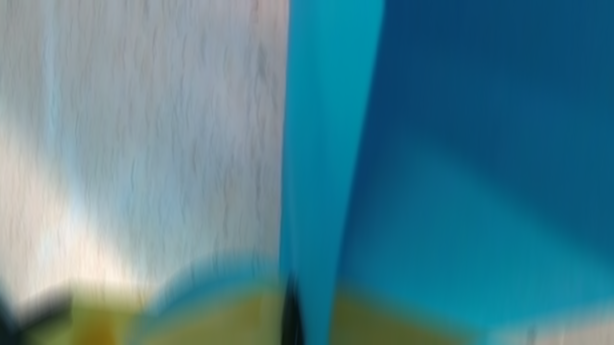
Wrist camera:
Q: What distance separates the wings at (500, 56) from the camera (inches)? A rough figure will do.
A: About 4 inches.
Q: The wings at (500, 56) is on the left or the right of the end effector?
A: right
